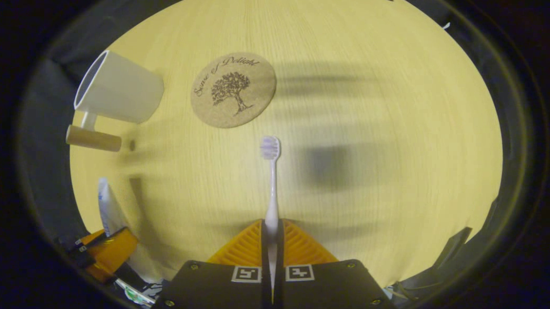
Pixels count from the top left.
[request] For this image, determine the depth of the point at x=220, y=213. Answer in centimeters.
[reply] Depth: 13.3 cm.
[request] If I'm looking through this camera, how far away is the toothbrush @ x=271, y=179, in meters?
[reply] Somewhere near 0.130 m.
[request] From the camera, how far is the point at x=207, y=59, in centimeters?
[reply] Depth: 15.2 cm.
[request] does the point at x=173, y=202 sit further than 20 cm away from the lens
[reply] no
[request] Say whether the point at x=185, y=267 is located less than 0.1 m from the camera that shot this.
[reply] yes
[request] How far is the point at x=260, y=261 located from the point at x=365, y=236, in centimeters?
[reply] About 9.2 cm, straight-line.
